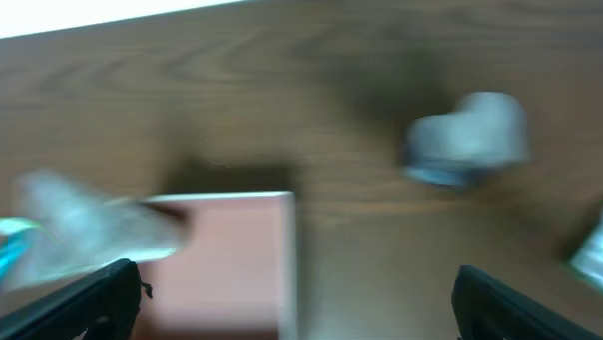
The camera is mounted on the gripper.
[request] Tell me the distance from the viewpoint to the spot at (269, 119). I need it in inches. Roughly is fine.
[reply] 18
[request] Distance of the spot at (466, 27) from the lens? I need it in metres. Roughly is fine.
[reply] 0.45
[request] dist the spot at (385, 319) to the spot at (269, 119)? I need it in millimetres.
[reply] 288
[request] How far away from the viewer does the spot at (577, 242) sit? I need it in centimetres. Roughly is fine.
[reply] 37
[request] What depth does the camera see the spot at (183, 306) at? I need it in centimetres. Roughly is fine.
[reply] 39
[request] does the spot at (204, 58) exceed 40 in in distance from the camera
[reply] no
